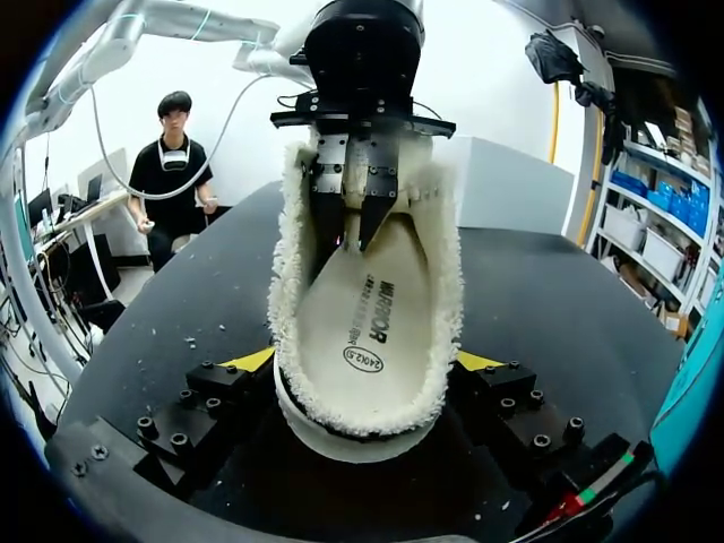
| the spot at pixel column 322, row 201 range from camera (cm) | 15 |
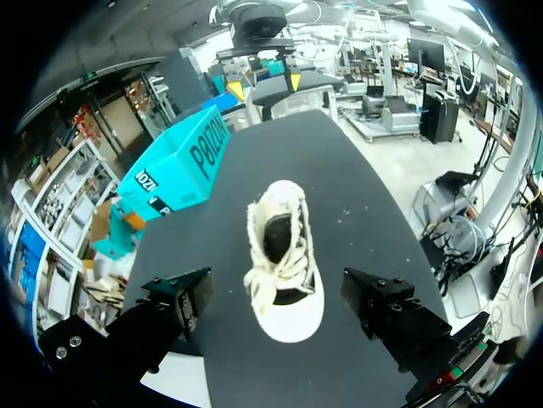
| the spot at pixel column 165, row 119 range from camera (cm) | 277 |
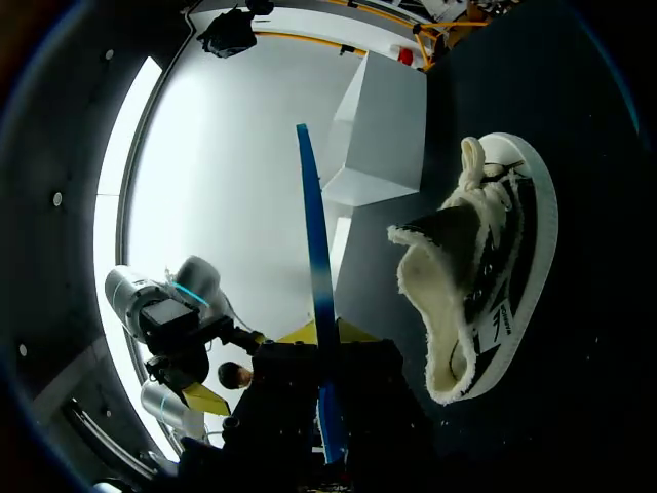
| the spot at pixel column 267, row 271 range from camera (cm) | 152 |
